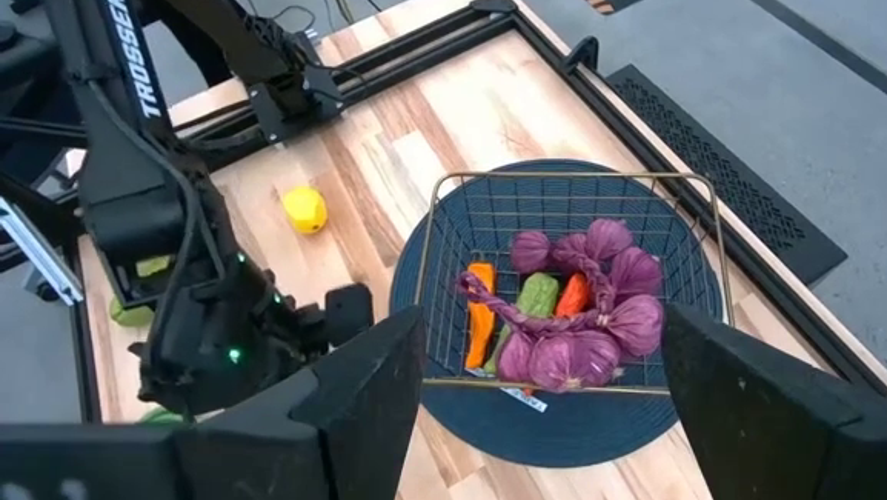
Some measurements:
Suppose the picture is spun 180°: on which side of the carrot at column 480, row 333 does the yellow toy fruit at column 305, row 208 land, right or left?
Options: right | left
right

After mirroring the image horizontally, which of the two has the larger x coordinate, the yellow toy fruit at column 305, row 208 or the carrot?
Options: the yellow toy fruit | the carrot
the yellow toy fruit

